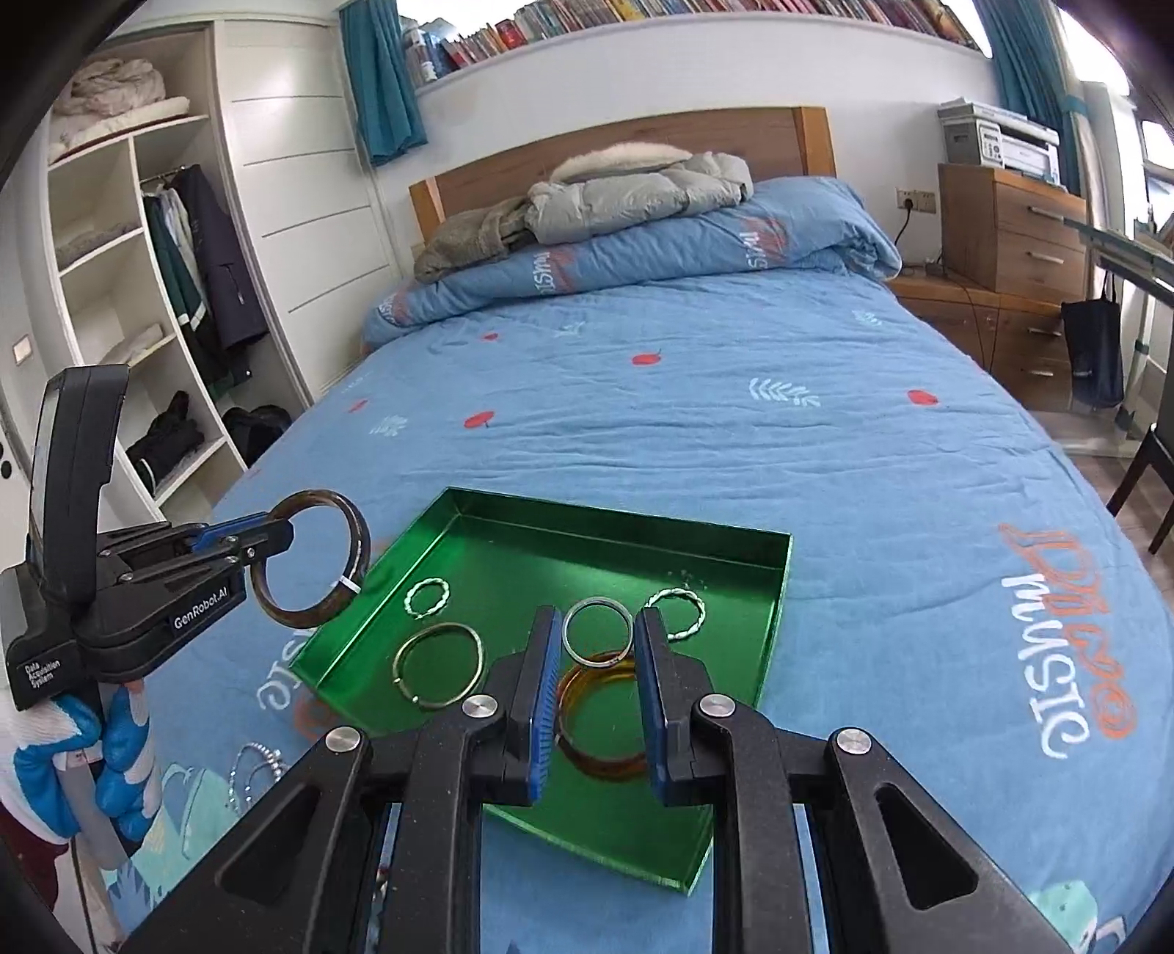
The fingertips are thirteen centimetres off the bed.
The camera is twenty-four centimetres above the bed.
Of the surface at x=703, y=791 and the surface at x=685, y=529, the surface at x=703, y=791 is higher.
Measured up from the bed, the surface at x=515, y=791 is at seventeen centimetres.
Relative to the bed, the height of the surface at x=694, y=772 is sixteen centimetres.
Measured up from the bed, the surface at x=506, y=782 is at seventeen centimetres.
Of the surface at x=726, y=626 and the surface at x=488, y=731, the surface at x=488, y=731 is higher.
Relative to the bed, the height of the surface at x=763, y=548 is two centimetres.
